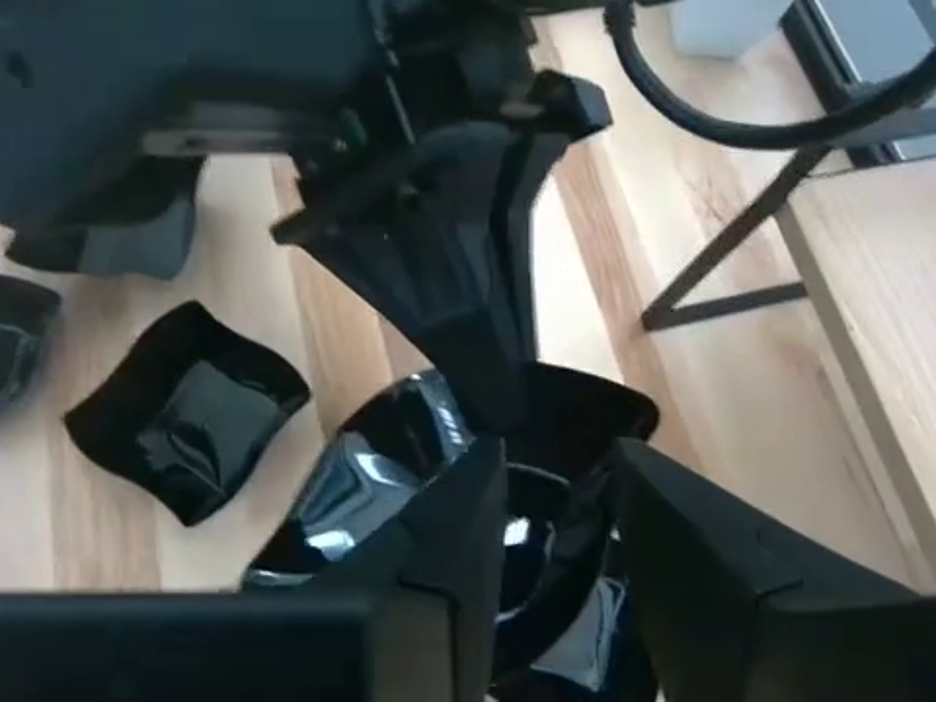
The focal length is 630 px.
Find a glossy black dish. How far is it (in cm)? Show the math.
Location: (176, 426)
Edges: (131, 480), (241, 336)
Size in the image = √((241 − 131)² + (480 − 336)²) = 181 px
Actual size ≈ 8.3 cm
Depth = focal length × actual size ÷ size in the image = 630 × 8.3 ÷ 181 = 28.9 cm
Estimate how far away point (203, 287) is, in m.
0.359
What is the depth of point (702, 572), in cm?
6.9
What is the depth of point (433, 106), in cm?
13.9
